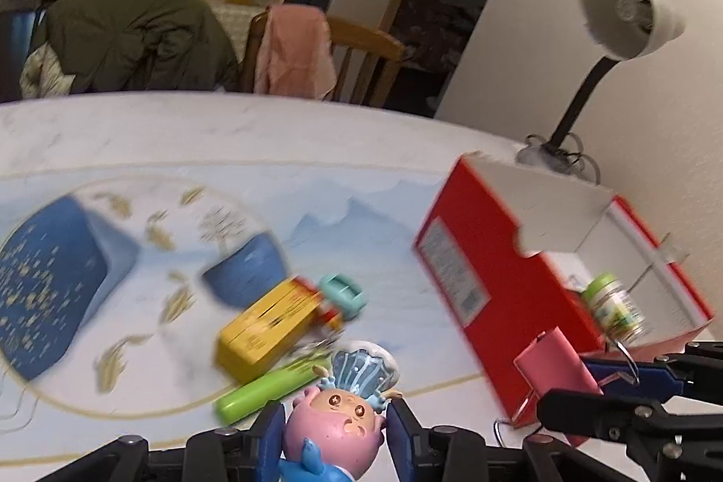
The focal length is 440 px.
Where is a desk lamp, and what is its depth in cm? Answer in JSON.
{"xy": [629, 16], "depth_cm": 39.8}
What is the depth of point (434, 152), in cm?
61.4
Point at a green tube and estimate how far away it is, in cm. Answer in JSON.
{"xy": [279, 382], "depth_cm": 27.2}
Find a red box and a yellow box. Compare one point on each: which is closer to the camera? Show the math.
Red box: at (496, 227), depth ≈ 32.7 cm
Yellow box: at (250, 345), depth ≈ 26.4 cm
Compare the depths: 26.4 < 32.7
Answer: yellow box
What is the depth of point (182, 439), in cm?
24.3
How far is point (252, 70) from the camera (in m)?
1.022
